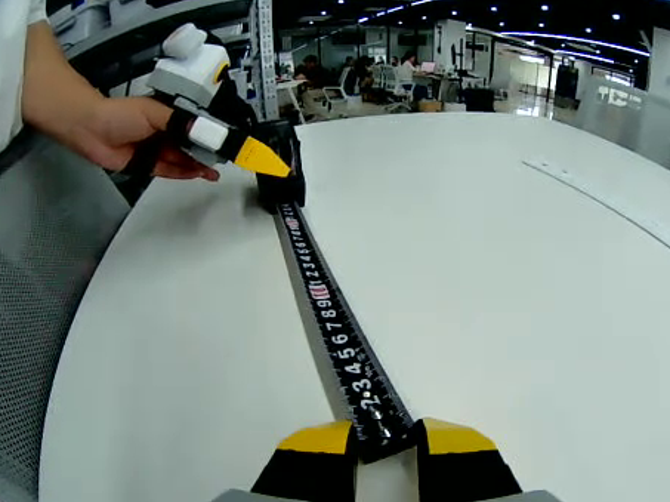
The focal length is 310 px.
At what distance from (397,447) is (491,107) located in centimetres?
508.1

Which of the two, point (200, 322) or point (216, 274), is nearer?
point (200, 322)

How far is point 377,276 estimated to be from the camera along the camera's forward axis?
0.692 ft

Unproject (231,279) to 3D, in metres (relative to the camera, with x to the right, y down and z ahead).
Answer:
(-0.078, 0.020, 0.225)

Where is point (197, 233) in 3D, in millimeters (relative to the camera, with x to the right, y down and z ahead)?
(-139, -19, 295)

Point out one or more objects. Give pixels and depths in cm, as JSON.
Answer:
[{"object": "black tape measure case", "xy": [278, 145], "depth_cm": 28.3}, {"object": "white power strip", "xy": [616, 208], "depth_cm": 27.4}]

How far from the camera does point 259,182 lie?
1.000ft

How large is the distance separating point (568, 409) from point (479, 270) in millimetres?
118

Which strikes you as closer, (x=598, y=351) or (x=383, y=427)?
(x=383, y=427)

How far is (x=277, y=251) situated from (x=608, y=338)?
25.0 centimetres

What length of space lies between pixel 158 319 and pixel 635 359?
0.319m

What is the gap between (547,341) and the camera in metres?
0.144

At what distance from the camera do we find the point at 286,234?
25.7cm

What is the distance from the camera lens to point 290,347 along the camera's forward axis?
167 mm

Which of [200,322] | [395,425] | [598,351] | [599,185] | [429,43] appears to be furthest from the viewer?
[429,43]

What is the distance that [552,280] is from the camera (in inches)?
7.30

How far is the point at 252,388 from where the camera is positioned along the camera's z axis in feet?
0.481

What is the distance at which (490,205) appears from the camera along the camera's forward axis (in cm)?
28.6
